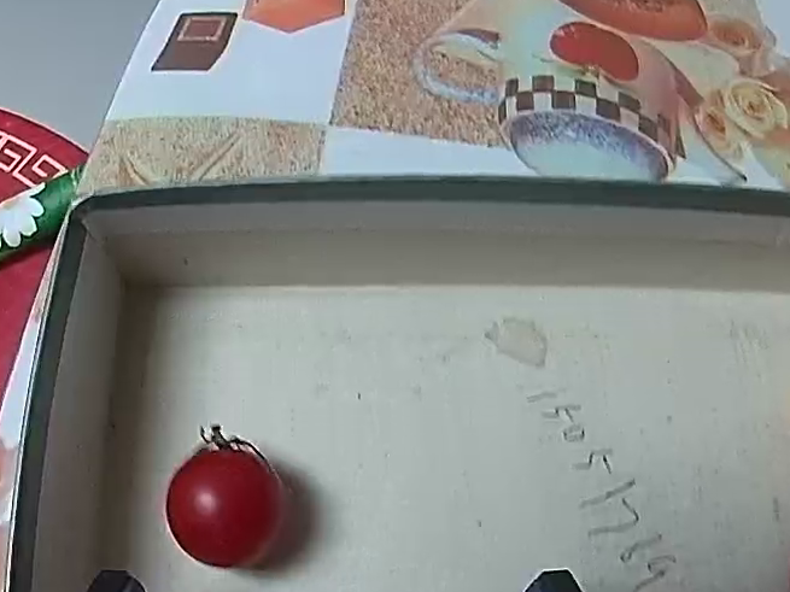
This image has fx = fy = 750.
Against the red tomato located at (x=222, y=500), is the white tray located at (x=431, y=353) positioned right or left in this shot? right
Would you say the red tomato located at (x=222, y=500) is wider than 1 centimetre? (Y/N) Y
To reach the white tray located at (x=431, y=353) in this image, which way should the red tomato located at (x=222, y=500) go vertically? up
